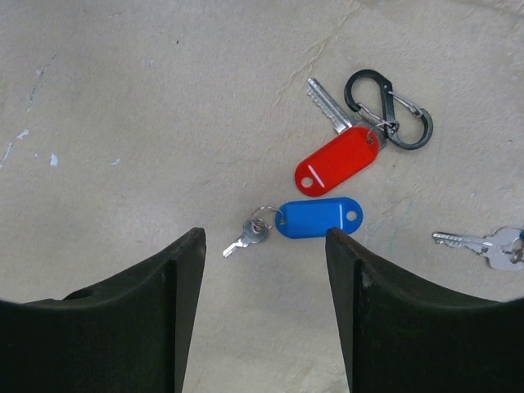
Query: Suppose someone mistakenly exchanged the positions of the black carabiner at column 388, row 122 and the blue tag at column 308, row 219. Would the black carabiner end up on the right or left of the blue tag at column 308, row 219 from this camera's view?
Result: left
Query: If the image were flipped left-to-right, on which side of the black carabiner would the blue tag at column 308, row 219 be, right or left?
Result: right
Query: If the image were displayed upside down on a monitor, which of the red-tagged key at column 354, row 149 or the blue tag at column 308, row 219 would a viewer see further up the screen?
Result: the blue tag
Query: Would swinging the camera right bring the red-tagged key at column 354, row 149 closer to the middle of the image?
Result: yes
Query: Taking image rows numbered from the top, is the row of the blue tag at column 308, row 219 minus the row of the red-tagged key at column 354, row 149 negative or positive?
Result: positive
Query: Reading the photo row by row from the bottom, which of the small silver key at column 503, row 250 or the black carabiner would you reach first?
Result: the small silver key
